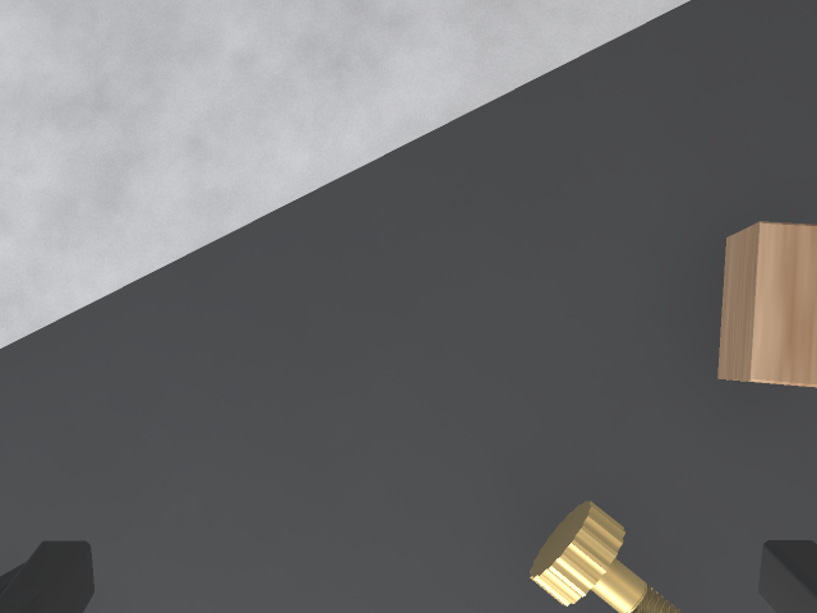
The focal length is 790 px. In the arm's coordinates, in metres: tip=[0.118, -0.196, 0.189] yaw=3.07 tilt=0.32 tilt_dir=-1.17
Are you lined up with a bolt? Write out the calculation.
Bolt: pixel (592, 565)
Going straight down, the gripper lands at: (457, 434)
Error right in the picture ≈ 0.050 m
Error up in the picture ≈ -0.044 m
Picture right, in the arm's axes = (cos(yaw), sin(yaw)) = (cos(3.07), sin(3.07)) = (-0.997, 0.072)
Picture up, in the arm's axes = (-sin(yaw), cos(yaw)) = (-0.072, -0.997)
Move = error right × picture right + error up × picture up = 0.050 × (-0.997, 0.072) + (-0.044) × (-0.072, -0.997) = (-0.047, 0.047) m
New position = tip + move = (0.118, -0.196) + (-0.047, 0.047) = (0.071, -0.149) m
Distance to move = √((-0.047)² + 0.047²) = 0.066 m
Lined up (within 0.02 m)? 0.066 ≥ 0.02, so no
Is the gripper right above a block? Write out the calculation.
Block: pixel (787, 304)
Going straight down, the gripper lands at: (457, 434)
Error right in the picture ≈ 0.119 m
Error up in the picture ≈ 0.052 m
Picture right, in the arm's axes = (cos(yaw), sin(yaw)) = (cos(3.07), sin(3.07)) = (-0.997, 0.072)
Picture up, in the arm's axes = (-sin(yaw), cos(yaw)) = (-0.072, -0.997)
Move = error right × picture right + error up × picture up = 0.119 × (-0.997, 0.072) + 0.052 × (-0.072, -0.997) = (-0.122, -0.043) m
New position = tip + move = (0.118, -0.196) + (-0.122, -0.043) = (-0.004, -0.239) m
Distance to move = √((-0.122)² + (-0.043)²) = 0.129 m
Lined up (within 0.02 m)? 0.129 ≥ 0.02, so no
